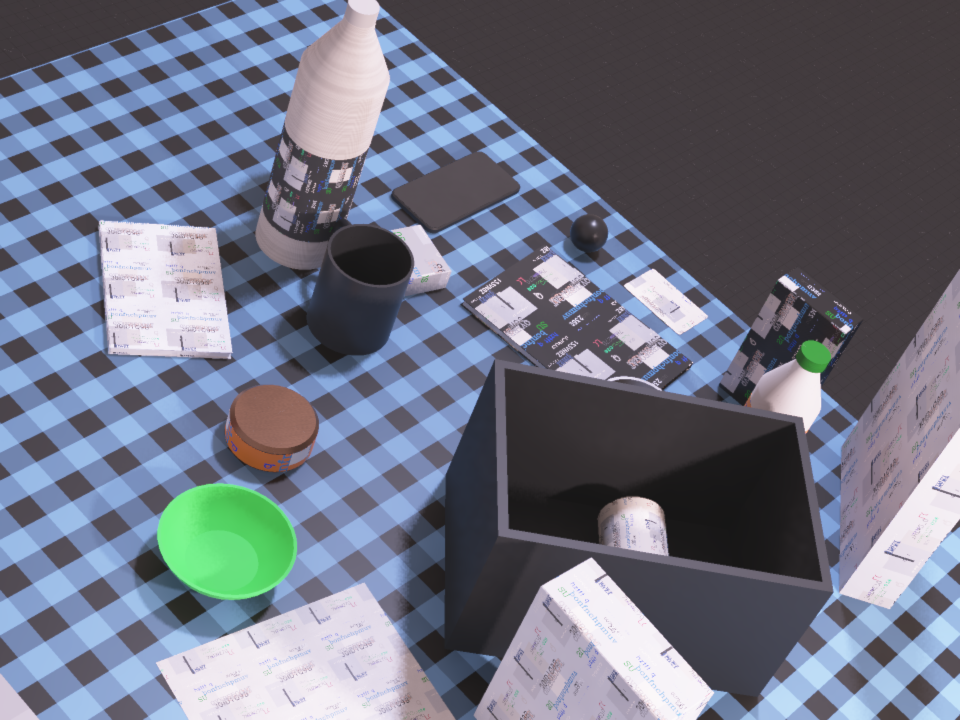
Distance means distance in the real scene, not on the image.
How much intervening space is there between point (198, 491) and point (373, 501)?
17.7 cm

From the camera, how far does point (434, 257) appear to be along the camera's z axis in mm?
1888

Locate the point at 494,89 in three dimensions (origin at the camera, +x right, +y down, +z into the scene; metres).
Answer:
(0.030, -0.567, 3.741)

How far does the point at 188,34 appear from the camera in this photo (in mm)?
2066

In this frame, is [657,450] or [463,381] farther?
[463,381]

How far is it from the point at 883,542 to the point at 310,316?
1.984 ft

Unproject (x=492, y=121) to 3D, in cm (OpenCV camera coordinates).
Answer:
(1.5, -28.3, 211.5)

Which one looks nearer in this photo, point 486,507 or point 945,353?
point 486,507

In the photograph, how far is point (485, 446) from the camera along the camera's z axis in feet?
5.172

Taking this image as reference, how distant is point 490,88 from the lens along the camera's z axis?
3740 millimetres

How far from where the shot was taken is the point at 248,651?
152.8cm

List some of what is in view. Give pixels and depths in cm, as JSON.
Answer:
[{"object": "box", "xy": [787, 330], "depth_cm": 182.1}, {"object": "ball", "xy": [589, 233], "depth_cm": 197.2}]

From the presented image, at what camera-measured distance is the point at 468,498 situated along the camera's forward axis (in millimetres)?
1605

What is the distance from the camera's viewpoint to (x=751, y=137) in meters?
3.883

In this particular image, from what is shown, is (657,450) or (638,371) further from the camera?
(638,371)

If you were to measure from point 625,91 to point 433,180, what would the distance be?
6.367 ft

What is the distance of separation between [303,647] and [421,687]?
0.108 m

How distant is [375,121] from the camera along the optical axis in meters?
1.748
